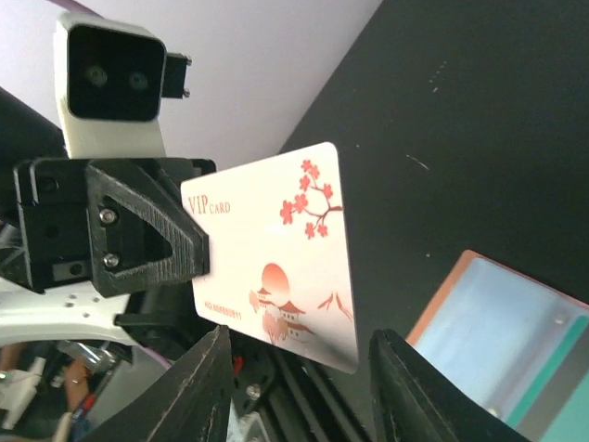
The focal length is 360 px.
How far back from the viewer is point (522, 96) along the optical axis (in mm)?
331

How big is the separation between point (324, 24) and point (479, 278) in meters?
0.585

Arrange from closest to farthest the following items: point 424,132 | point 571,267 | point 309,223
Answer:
1. point 309,223
2. point 571,267
3. point 424,132

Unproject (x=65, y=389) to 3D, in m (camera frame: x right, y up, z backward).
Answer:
(-0.591, -0.434, -0.917)

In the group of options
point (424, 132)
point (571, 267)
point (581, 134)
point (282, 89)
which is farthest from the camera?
point (282, 89)

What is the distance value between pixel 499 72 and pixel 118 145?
0.365 meters

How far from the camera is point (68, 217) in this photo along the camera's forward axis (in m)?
0.173

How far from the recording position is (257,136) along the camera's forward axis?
27.66 inches

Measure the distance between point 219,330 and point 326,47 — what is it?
71.2 cm

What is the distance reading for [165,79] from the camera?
0.603 ft

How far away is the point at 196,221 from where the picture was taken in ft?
0.447

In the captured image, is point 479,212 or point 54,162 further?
point 479,212

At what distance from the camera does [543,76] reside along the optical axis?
12.78 inches

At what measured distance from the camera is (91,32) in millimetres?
150

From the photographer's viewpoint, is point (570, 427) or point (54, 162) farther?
point (570, 427)

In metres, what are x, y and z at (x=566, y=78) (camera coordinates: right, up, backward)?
(0.230, 0.120, -0.307)

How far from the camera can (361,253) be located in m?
0.388

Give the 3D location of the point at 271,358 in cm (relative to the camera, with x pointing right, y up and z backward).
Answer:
(-2.6, -15.2, -39.9)

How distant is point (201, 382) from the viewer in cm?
7.0

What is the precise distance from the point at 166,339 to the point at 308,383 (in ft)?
0.493

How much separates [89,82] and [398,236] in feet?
0.957

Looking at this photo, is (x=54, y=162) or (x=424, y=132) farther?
(x=424, y=132)

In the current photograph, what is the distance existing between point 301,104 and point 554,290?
0.575m
